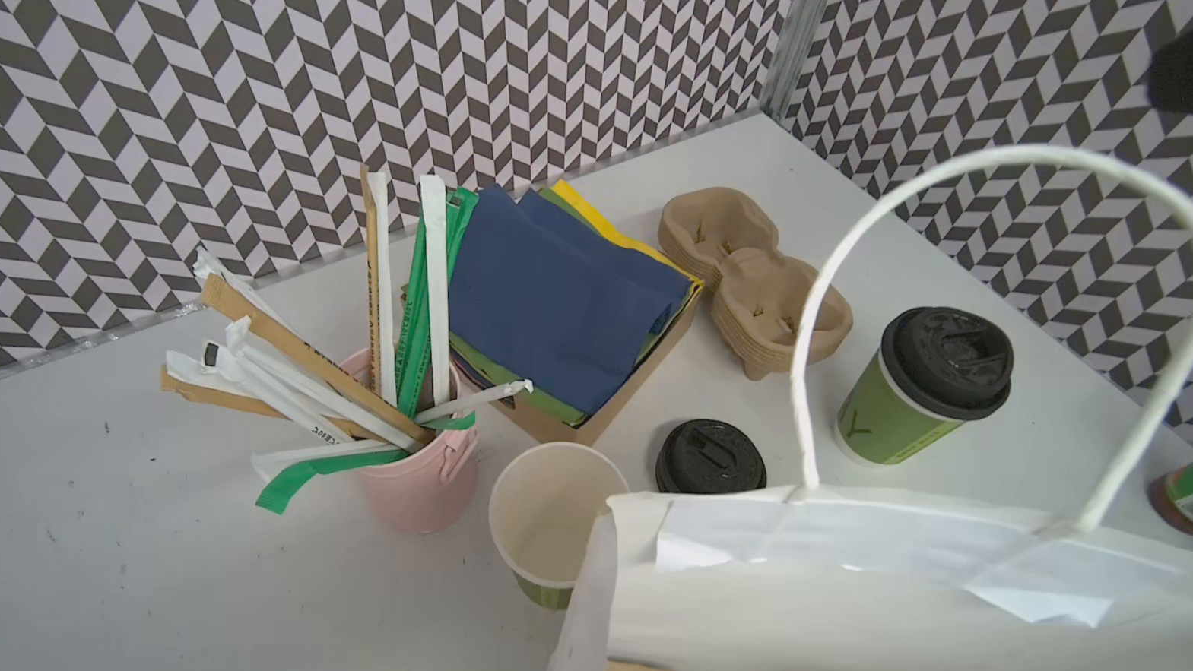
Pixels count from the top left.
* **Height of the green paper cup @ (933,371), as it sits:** 117 mm
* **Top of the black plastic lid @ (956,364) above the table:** 118 mm
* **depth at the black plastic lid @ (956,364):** 374 mm
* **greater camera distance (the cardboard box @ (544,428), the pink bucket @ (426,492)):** the cardboard box
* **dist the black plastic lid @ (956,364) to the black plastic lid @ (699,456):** 191 mm
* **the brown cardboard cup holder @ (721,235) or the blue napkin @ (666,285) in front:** the blue napkin
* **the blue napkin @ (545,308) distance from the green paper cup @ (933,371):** 292 mm
